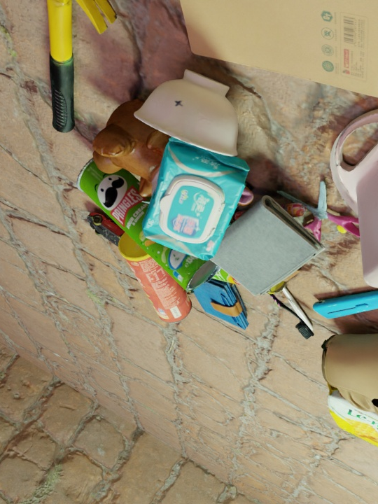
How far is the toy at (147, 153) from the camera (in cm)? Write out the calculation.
Edge pixels: (122, 103), (246, 206)
Physical size across the line of sight ≈ 19.6 cm
Apparent size = √((246 - 122)² + (206 - 103)²) = 161 px
Focal length ≈ 640 px
Distance from the camera = focal length × physical size / apparent size = 640 × 19.6 / 161 = 77.9 cm
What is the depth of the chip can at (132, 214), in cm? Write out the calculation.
Edge pixels: (86, 163), (198, 269)
Physical size across the line of sight ≈ 21.7 cm
Apparent size = √((198 - 86)² + (269 - 163)²) = 154 px
Distance from the camera = focal length × physical size / apparent size = 640 × 21.7 / 154 = 90.2 cm
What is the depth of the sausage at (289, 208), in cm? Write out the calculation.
Edge pixels: (235, 212), (310, 213)
Physical size across the line of sight ≈ 9.7 cm
Apparent size = √((310 - 235)² + (213 - 212)²) = 75 px
Distance from the camera = focal length × physical size / apparent size = 640 × 9.7 / 75 = 82.8 cm
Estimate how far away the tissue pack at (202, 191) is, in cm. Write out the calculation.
Edge pixels: (209, 150), (178, 251)
Physical size across the line of sight ≈ 11.7 cm
Apparent size = √((209 - 178)² + (251 - 150)²) = 106 px
Distance from the camera = focal length × physical size / apparent size = 640 × 11.7 / 106 = 70.6 cm
